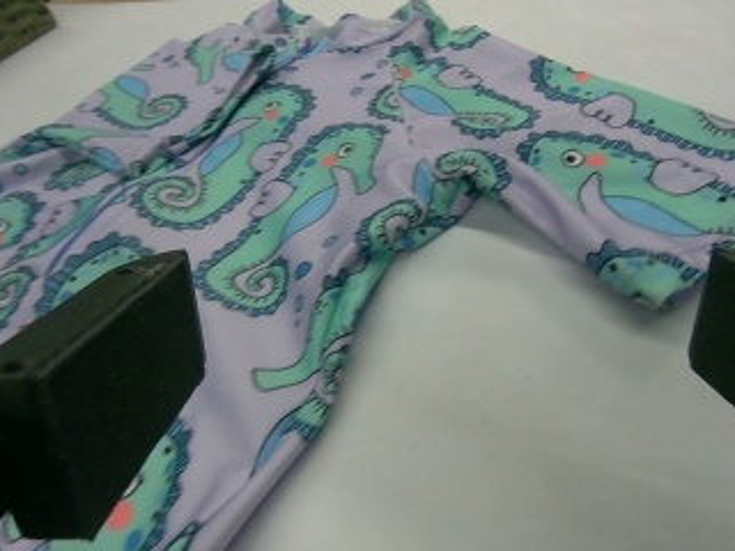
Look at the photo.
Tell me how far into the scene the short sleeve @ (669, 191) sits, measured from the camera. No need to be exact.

Approximately 185 mm.

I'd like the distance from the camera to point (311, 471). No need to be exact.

Maybe 152 mm.

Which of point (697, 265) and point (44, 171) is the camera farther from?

point (44, 171)

